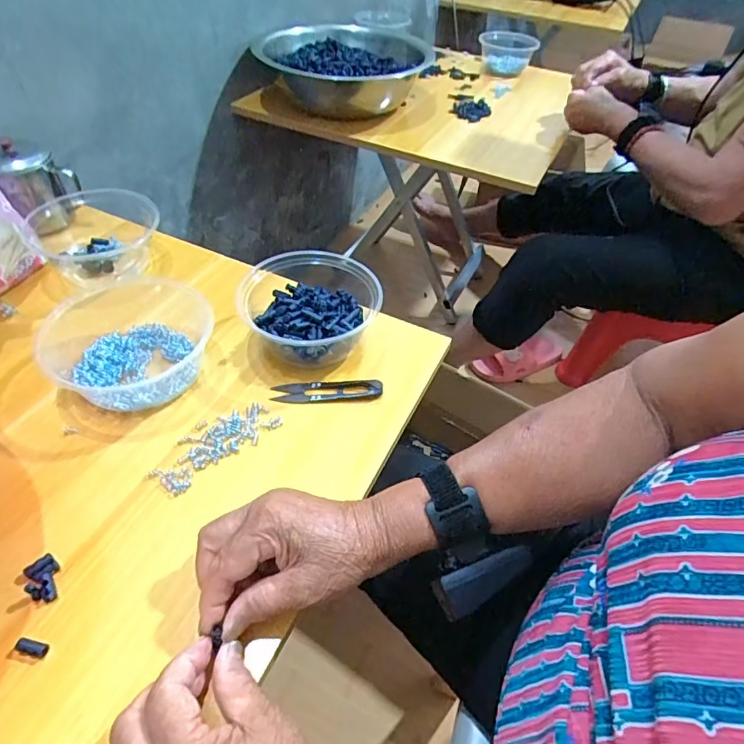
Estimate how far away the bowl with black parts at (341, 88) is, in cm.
87.6
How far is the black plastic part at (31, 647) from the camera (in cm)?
30.9
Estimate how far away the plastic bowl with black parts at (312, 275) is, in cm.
47.6
